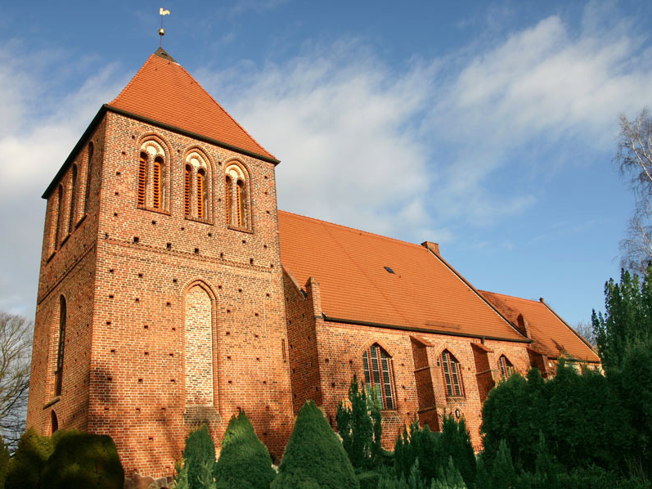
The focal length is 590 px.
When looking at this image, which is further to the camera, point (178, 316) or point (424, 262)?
point (424, 262)

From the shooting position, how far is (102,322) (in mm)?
13258

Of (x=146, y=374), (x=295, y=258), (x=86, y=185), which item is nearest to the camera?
(x=146, y=374)

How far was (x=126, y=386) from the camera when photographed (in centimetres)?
1306

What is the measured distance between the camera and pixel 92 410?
12.4 m

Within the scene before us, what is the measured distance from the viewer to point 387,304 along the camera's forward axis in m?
19.9

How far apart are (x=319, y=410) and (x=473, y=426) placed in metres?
13.0

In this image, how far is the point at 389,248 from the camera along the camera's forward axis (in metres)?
25.1

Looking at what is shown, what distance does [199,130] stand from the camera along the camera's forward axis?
56.4ft

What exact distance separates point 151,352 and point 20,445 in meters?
3.21

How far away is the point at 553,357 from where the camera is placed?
24.4 metres

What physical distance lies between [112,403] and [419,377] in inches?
378

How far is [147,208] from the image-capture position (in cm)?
1518

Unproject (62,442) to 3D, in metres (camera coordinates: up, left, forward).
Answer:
(-3.72, 4.94, 11.01)

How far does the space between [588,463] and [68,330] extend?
12.5 meters

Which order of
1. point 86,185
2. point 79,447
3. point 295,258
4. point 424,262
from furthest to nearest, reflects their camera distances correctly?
point 424,262 > point 295,258 > point 86,185 > point 79,447

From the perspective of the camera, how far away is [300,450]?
7.42 meters

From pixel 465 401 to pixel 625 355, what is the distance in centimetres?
773

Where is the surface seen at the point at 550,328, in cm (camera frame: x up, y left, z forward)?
(-405, -1082, 2815)

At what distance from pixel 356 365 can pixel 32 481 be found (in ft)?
29.3

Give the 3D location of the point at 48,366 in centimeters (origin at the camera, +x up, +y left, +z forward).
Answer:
(-320, 726, 1538)

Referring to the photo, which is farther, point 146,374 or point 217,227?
point 217,227

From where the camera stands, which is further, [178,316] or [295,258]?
[295,258]
